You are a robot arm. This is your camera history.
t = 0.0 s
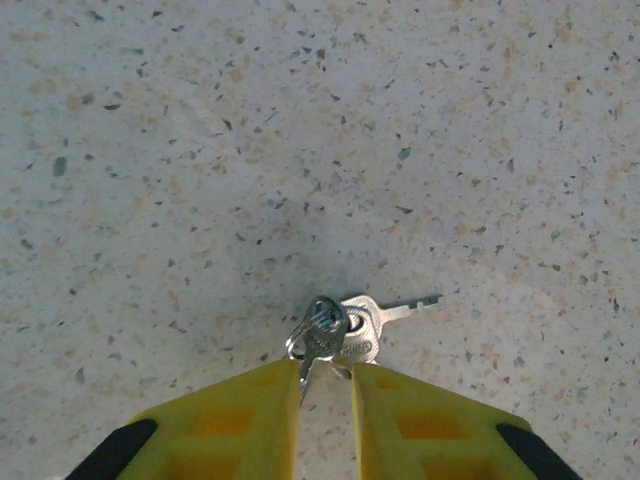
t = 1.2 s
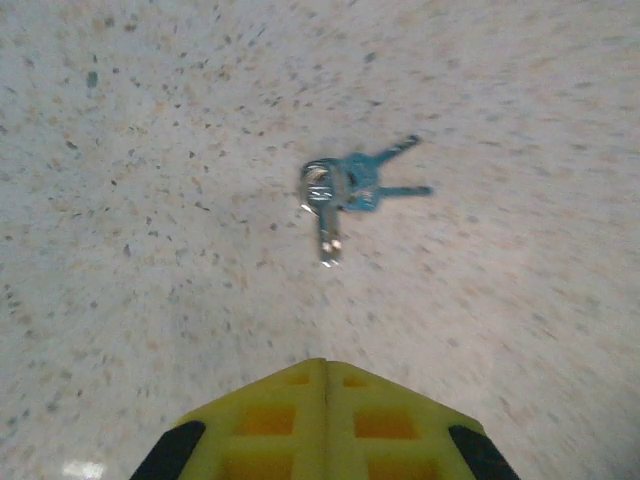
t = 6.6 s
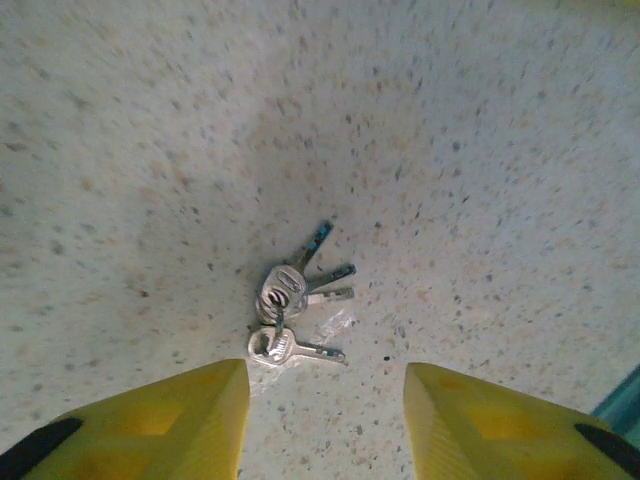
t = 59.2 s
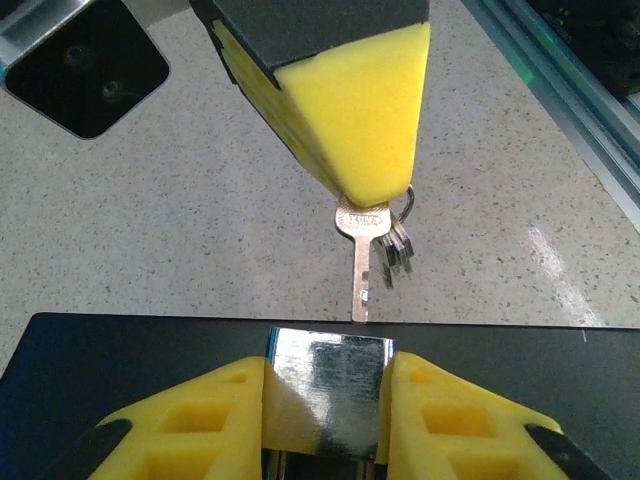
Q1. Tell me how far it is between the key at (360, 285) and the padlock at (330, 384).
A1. Approximately 2.4 centimeters.

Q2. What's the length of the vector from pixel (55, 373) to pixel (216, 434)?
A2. Roughly 7.9 centimeters in a straight line.

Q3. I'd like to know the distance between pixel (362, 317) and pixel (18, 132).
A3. That's roughly 56.3 centimeters.

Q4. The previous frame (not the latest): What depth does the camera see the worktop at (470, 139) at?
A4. 15.9 centimeters, roughly.

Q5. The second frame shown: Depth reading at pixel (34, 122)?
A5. 12.4 centimeters, roughly.

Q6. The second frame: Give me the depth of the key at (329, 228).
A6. The key at (329, 228) sits about 14.3 centimeters away.

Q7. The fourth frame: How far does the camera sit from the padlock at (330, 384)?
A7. I'd say 8.3 centimeters.

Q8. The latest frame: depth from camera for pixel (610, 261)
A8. Maybe 27.3 centimeters.

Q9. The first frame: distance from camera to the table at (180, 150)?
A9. Its depth is about 10.8 centimeters.

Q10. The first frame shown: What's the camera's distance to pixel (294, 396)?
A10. It's 8.2 centimeters away.

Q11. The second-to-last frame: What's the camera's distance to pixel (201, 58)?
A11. Close to 12.3 centimeters.

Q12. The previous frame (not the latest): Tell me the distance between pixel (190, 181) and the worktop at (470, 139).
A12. The distance is about 11.1 centimeters.

